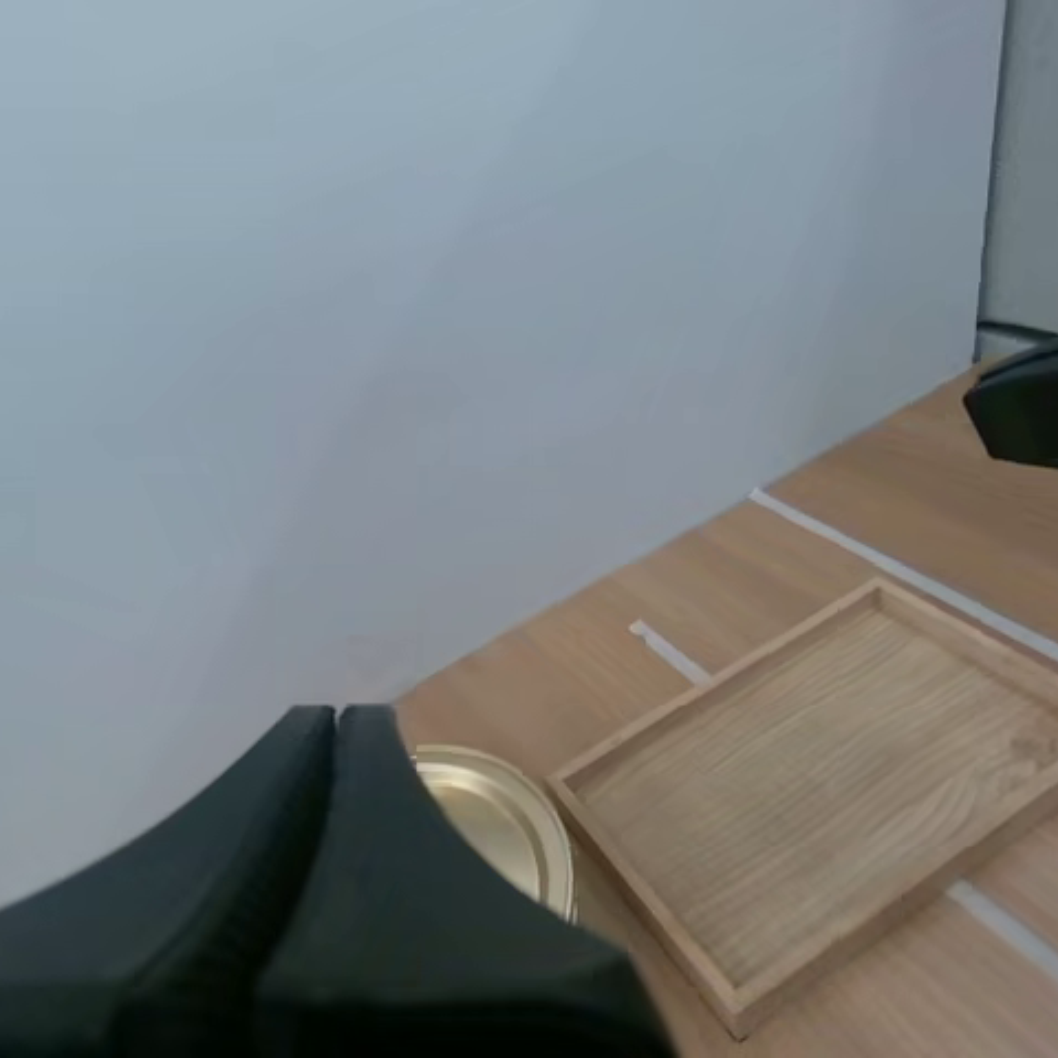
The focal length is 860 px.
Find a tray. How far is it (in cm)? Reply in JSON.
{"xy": [792, 805], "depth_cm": 44.8}
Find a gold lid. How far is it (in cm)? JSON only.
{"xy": [501, 814], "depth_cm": 41.8}
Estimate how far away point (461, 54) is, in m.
0.448
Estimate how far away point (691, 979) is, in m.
0.394
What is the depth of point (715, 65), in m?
0.519
